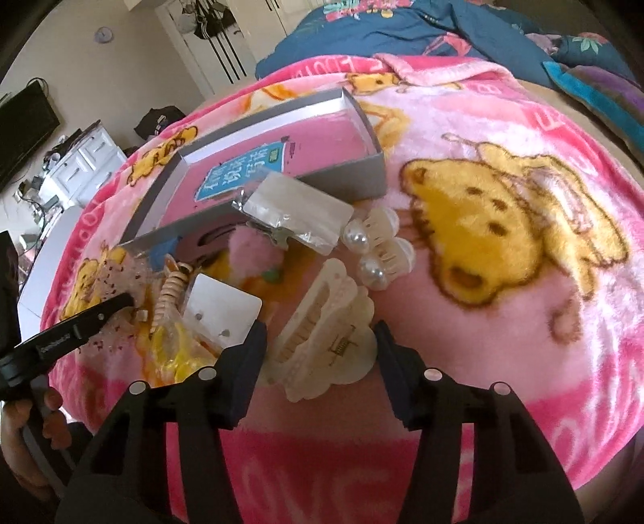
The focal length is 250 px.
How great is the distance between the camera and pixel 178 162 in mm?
355

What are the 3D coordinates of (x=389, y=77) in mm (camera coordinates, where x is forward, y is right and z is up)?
(349, 128, 347)

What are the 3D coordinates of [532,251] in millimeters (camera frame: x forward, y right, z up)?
(116, 138, 9)

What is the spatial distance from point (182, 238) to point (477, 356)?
0.246 meters

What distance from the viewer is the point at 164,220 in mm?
290

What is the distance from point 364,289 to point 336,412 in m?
0.066

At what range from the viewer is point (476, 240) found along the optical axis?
139mm

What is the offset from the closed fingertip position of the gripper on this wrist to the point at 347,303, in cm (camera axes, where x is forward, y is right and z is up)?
(-1.2, 1.2, 1.8)

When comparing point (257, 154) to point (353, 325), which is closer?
point (353, 325)

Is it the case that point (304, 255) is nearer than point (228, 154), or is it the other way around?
point (304, 255)

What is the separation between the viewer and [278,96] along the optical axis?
45.1 cm

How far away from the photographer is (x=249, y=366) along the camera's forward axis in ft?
0.290

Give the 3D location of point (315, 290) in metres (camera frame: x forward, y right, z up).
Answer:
(0.123, -0.002, -0.013)

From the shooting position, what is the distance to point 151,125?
153.7 cm

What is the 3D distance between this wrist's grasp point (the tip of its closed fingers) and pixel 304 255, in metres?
0.064

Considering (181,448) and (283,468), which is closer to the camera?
(181,448)

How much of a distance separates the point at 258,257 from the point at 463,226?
14.2 cm

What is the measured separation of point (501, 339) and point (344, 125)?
296mm

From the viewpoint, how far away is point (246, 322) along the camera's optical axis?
0.479 ft

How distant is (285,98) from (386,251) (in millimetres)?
484

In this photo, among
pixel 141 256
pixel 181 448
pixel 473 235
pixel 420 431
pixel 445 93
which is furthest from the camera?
pixel 445 93

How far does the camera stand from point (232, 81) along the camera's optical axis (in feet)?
8.063

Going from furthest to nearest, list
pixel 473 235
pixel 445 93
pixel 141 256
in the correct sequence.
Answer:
pixel 445 93
pixel 141 256
pixel 473 235

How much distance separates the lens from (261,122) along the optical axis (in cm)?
33.9

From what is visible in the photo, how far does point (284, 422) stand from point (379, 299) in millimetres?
88

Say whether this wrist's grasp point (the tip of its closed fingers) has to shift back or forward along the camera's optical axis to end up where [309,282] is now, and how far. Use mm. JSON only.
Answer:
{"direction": "forward", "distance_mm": 31}

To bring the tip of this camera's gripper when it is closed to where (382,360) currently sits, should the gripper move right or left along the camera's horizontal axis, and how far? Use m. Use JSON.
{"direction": "right", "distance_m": 0.025}
